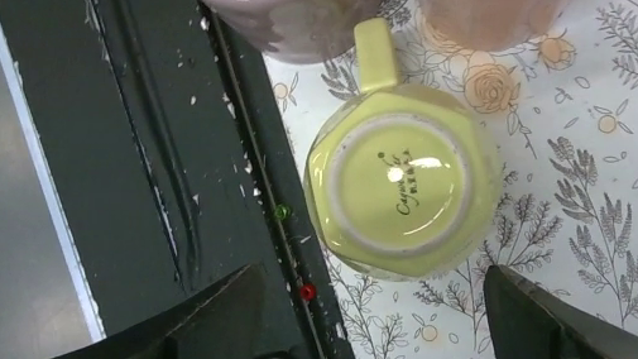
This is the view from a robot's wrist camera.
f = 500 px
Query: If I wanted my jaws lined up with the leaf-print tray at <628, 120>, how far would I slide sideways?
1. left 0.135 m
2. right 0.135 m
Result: 2. right 0.135 m
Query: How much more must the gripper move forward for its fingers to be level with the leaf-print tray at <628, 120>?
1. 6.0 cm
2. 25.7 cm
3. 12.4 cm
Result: 3. 12.4 cm
